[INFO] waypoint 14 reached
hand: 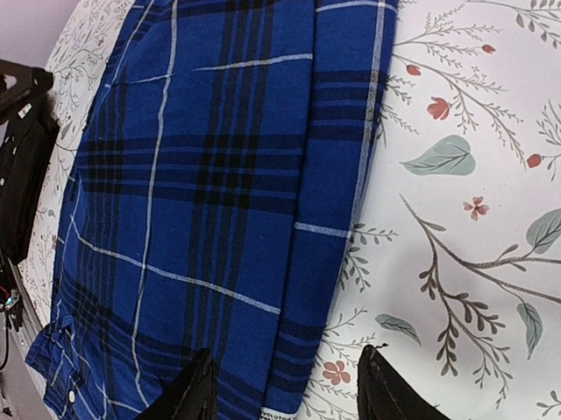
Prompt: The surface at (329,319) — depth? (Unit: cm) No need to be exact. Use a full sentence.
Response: The surface at (329,319) is at a depth of 14 centimeters.

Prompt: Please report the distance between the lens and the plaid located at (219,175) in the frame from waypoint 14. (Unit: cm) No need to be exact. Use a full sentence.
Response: The estimated depth of the plaid located at (219,175) in the frame from waypoint 14 from the camera is 15 centimeters.

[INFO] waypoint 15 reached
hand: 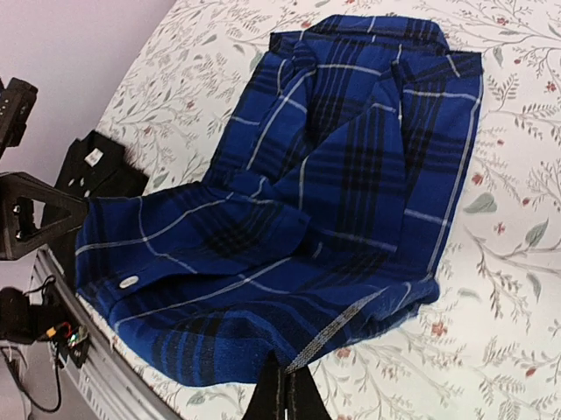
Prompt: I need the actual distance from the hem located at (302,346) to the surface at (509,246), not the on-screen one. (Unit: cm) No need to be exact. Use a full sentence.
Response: The hem located at (302,346) and the surface at (509,246) sit about 22 centimeters from each other.

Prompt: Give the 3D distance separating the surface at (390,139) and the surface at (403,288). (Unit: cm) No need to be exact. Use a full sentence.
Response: Measured in 3D, the distance from the surface at (390,139) to the surface at (403,288) is 13 centimeters.

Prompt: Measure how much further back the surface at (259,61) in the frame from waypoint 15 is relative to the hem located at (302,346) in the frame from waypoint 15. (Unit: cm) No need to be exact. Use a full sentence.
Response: The range offset of the surface at (259,61) in the frame from waypoint 15 beyond the hem located at (302,346) in the frame from waypoint 15 is 26 centimeters.

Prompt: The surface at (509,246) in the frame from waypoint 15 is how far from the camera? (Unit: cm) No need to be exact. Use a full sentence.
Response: The surface at (509,246) in the frame from waypoint 15 sits 21 centimeters from the camera.

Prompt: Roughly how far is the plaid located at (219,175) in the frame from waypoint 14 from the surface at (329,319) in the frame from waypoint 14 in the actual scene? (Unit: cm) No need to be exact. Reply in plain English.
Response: Straight-line distance, the plaid located at (219,175) in the frame from waypoint 14 to the surface at (329,319) in the frame from waypoint 14: 9 centimeters.

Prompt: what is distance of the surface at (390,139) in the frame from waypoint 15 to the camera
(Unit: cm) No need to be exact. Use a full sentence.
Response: The surface at (390,139) in the frame from waypoint 15 appears at a camera distance of 25 centimeters.

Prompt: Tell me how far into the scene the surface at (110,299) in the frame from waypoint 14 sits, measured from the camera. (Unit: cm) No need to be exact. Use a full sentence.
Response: The surface at (110,299) in the frame from waypoint 14 appears at a camera distance of 19 centimeters.

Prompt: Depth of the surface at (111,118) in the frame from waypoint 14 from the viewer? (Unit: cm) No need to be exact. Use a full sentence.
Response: The camera depth at the surface at (111,118) in the frame from waypoint 14 is 19 centimeters.

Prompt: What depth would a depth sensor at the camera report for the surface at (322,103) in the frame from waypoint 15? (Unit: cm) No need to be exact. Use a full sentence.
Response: In camera coordinates, the surface at (322,103) in the frame from waypoint 15 has a depth of 30 centimeters.

